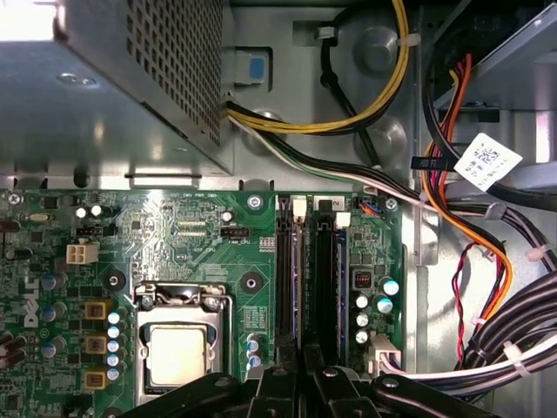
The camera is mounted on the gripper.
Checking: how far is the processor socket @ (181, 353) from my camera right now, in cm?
about 17.9 cm
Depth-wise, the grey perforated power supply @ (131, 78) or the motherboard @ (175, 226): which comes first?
the grey perforated power supply
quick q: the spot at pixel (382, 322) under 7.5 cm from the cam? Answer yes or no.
no
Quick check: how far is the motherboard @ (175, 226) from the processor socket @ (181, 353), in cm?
about 6.6 cm
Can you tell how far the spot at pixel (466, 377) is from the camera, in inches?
about 4.9 in
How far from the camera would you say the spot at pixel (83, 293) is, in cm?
about 18.6 cm
